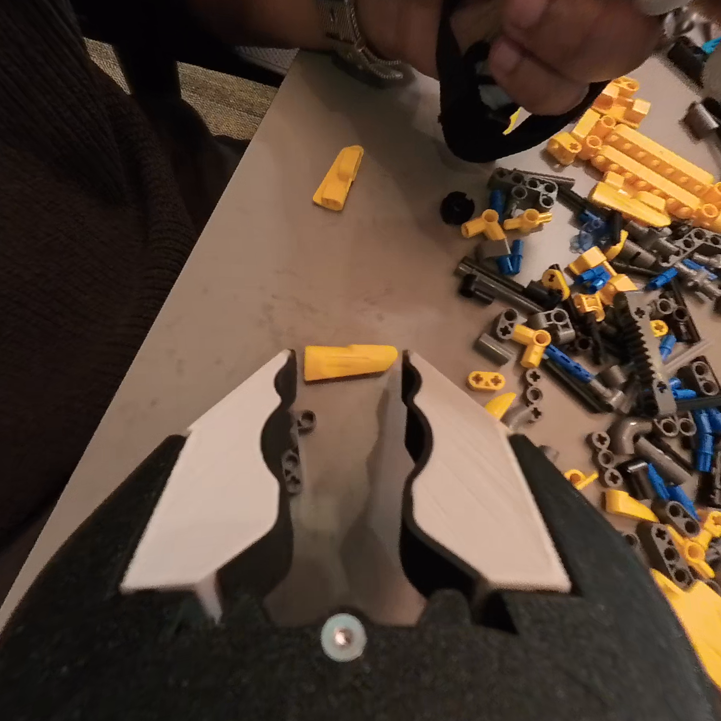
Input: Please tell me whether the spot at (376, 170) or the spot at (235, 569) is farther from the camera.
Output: The spot at (376, 170).
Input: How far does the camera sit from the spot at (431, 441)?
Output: About 91 mm.
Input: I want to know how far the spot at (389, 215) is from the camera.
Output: About 193 mm.
